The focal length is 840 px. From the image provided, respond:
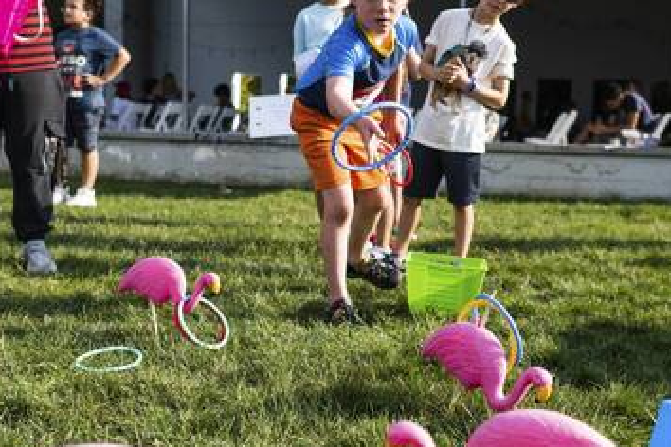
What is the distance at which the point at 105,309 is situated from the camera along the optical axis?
359 centimetres

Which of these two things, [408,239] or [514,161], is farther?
[514,161]

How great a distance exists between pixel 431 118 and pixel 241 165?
5.81m

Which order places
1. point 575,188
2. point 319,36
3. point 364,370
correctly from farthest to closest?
point 575,188, point 319,36, point 364,370

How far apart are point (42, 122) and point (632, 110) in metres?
9.98

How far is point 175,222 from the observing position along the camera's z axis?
6.28 metres

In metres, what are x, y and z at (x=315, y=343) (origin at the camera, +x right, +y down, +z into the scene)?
(-0.07, 0.45, 3.11)

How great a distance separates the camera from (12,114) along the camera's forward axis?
4.21 meters

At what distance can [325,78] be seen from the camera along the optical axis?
349 centimetres

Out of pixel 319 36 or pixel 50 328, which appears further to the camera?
pixel 319 36

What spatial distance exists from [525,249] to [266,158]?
16.4 feet

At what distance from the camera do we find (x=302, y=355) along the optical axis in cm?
296

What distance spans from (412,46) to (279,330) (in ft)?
4.91

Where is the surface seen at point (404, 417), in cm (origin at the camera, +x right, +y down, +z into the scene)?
(20, 57, 244)

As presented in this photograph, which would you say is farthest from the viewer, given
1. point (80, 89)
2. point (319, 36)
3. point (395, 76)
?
point (80, 89)

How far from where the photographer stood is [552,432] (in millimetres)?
1537

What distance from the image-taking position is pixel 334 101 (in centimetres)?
328

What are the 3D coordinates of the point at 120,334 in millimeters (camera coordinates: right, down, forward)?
(-827, 427, 3236)

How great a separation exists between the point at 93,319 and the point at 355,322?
1070 mm

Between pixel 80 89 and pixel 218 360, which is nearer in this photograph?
pixel 218 360

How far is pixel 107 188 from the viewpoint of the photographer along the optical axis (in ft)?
28.7

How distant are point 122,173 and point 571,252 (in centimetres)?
660

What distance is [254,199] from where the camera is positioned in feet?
26.2
